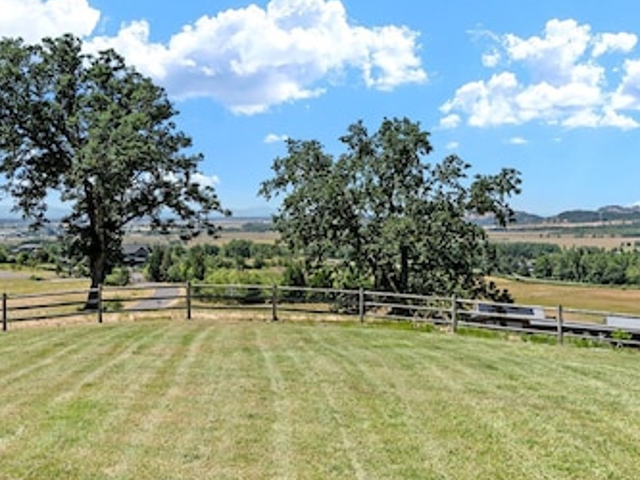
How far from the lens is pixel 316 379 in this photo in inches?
398

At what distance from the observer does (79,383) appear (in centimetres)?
923

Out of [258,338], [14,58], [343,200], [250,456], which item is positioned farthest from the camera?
[343,200]

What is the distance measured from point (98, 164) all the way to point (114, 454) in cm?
1643

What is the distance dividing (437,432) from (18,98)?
2101 cm

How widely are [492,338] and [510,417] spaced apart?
31.9 feet

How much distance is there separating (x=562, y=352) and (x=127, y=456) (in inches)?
468

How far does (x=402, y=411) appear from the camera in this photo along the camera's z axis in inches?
324

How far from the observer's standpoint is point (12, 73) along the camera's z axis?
70.5ft

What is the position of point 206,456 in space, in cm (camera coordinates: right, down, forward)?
(-119, 222, 624)

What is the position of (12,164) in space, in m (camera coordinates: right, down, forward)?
(-12.41, -3.04, 22.85)

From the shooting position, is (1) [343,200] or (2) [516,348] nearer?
(2) [516,348]

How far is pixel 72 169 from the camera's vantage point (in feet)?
73.1

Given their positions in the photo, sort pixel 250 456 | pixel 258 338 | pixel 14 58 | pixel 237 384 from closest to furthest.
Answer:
pixel 250 456
pixel 237 384
pixel 258 338
pixel 14 58

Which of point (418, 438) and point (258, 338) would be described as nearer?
point (418, 438)

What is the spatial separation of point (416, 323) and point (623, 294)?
187 ft

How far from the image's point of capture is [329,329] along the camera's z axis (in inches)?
694

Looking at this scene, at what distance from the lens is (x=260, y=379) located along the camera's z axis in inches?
394

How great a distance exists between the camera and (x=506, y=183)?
1042 inches

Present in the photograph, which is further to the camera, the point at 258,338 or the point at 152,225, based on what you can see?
the point at 152,225

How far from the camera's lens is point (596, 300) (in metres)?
62.0

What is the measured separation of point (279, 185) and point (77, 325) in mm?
12446

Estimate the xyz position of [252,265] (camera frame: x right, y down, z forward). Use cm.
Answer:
(-889, 328, 7727)
